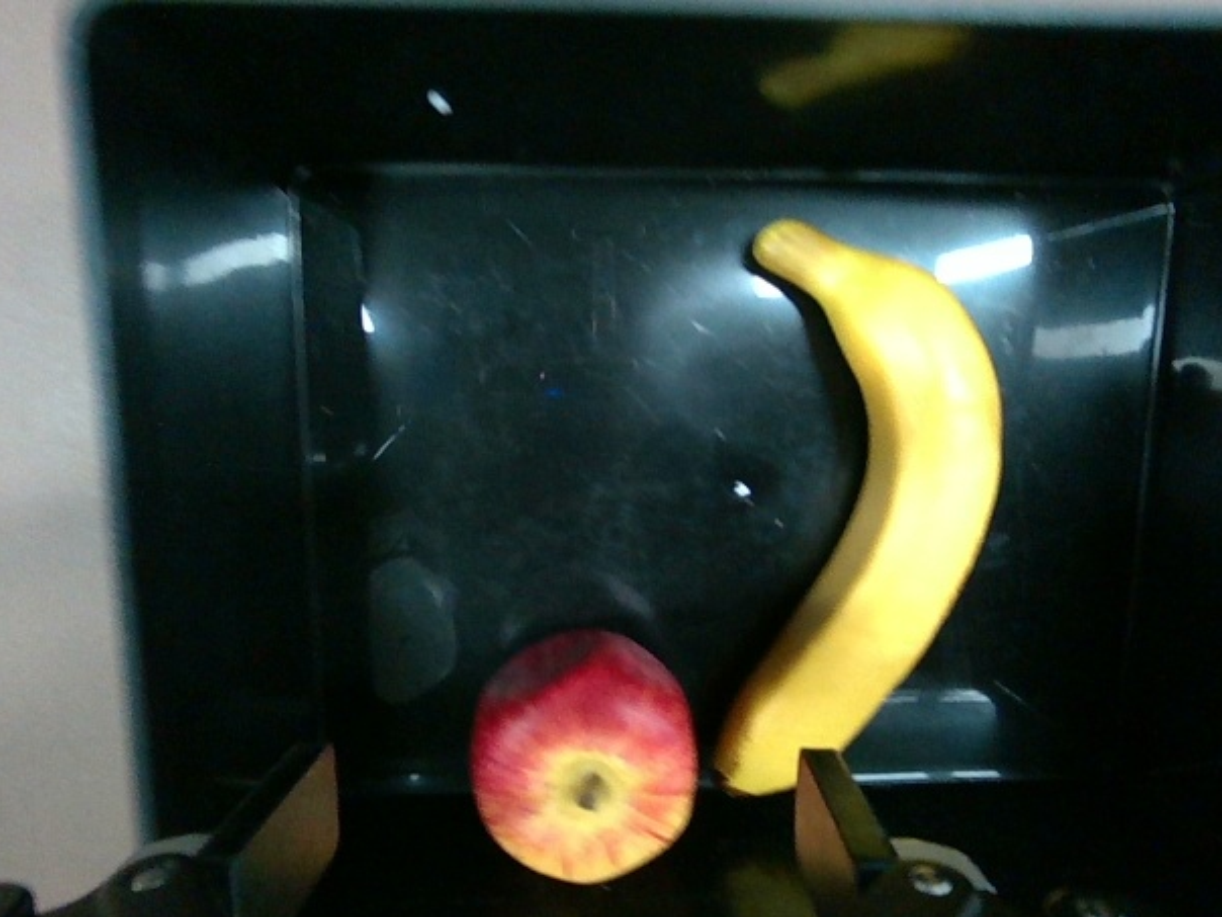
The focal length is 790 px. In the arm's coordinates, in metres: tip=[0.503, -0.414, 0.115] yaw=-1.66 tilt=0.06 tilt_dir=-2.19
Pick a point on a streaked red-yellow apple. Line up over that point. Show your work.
Streaked red-yellow apple: at (583, 758)
Going straight down, the gripper lands at: (569, 692)
Gap right in the image ≈ 0.004 m
Gap up in the image ≈ -0.018 m
Image right, in the arm's axes = (cos(yaw), sin(yaw)) = (cos(-1.66), sin(-1.66)) = (-0.089, -0.996)
Image up, in the arm's axes = (-sin(yaw), cos(yaw)) = (0.996, -0.089)
Move = gap right · image right + gap up · image up = 0.004 · (-0.089, -0.996) + (-0.018) · (0.996, -0.089) = (-0.018, -0.002) m
Target = tip + move = (0.503, -0.414) + (-0.018, -0.002) = (0.485, -0.416) m
Length of the move = √((-0.018)² + (-0.002)²) = 0.018 m
Lined up already (within 0.02 m)? 0.018 < 0.02, so yes
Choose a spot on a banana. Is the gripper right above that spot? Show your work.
Banana: at (885, 527)
Going straight down, the gripper lands at: (569, 692)
Gap right in the image ≈ 0.100 m
Gap up in the image ≈ 0.040 m
Image right, in the arm's axes = (cos(yaw), sin(yaw)) = (cos(-1.66), sin(-1.66)) = (-0.089, -0.996)
Image up, in the arm's axes = (-sin(yaw), cos(yaw)) = (0.996, -0.089)
Move = gap right · image right + gap up · image up = 0.100 · (-0.089, -0.996) + 0.040 · (0.996, -0.089) = (0.031, -0.103) m
Target = tip + move = (0.503, -0.414) + (0.031, -0.103) = (0.534, -0.517) m
Length of the move = √(0.031² + (-0.103)²) = 0.108 m
Lined up (within 0.02 m)? 0.108 ≥ 0.02, so no
